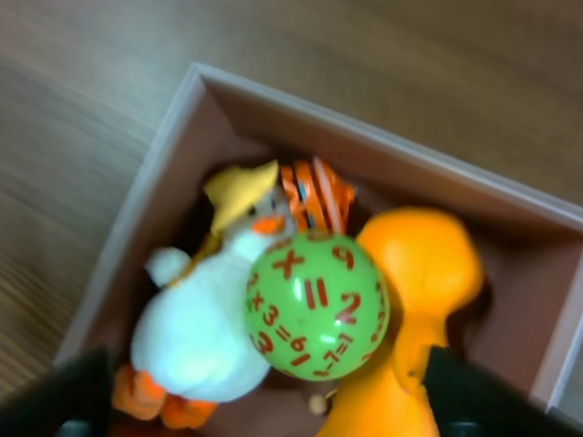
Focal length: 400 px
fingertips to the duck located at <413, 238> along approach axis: 4.2 in
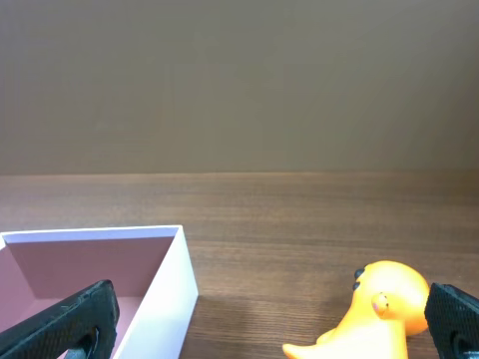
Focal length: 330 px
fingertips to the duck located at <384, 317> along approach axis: 4.0 in
